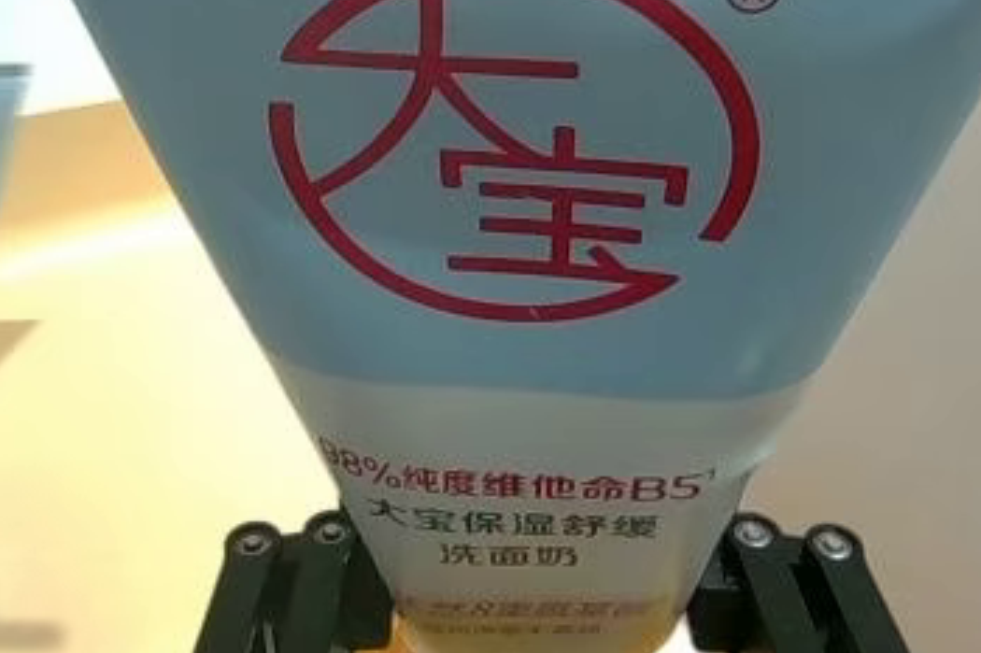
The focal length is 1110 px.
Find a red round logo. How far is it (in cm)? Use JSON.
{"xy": [559, 208], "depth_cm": 8.7}
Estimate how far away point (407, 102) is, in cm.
8.1
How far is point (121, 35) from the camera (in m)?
0.080
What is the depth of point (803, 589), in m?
0.147
